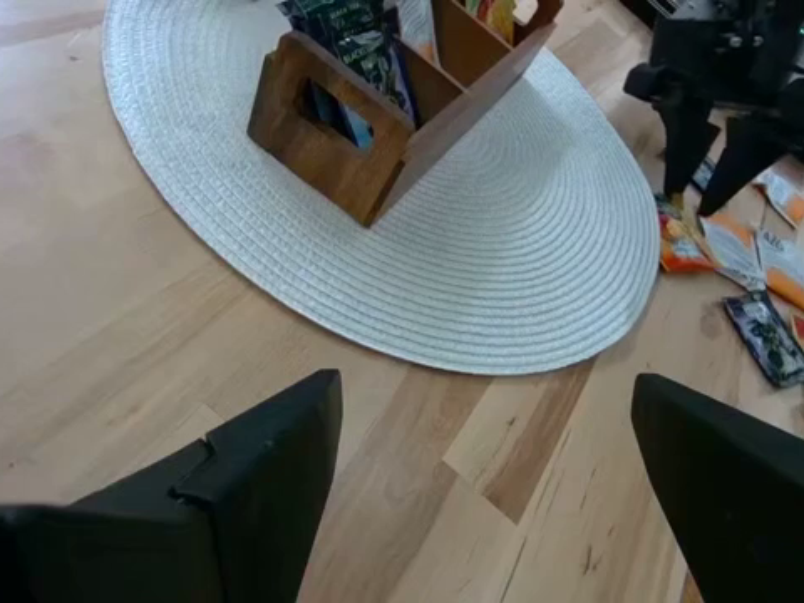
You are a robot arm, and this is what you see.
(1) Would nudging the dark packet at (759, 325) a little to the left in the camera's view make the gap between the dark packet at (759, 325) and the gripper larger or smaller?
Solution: smaller
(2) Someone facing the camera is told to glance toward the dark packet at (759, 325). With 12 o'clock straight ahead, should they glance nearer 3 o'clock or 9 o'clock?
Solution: 9 o'clock
